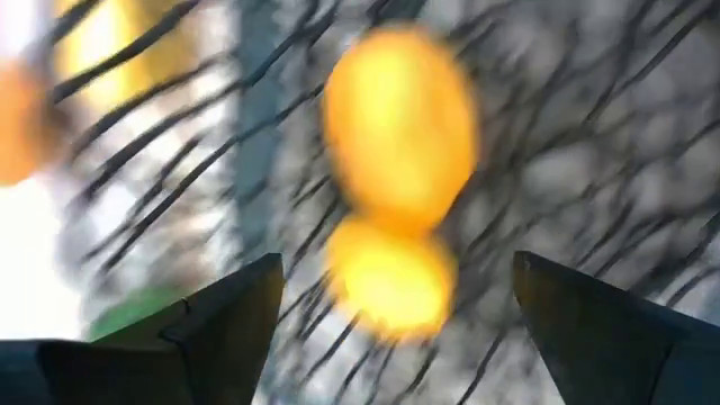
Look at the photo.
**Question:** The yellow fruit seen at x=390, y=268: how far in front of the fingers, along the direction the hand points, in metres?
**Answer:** About 0.048 metres.

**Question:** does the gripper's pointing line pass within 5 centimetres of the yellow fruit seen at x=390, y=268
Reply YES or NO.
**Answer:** YES

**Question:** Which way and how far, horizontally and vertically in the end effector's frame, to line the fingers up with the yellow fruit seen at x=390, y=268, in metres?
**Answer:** 0.002 metres to the right / 0.027 metres down.

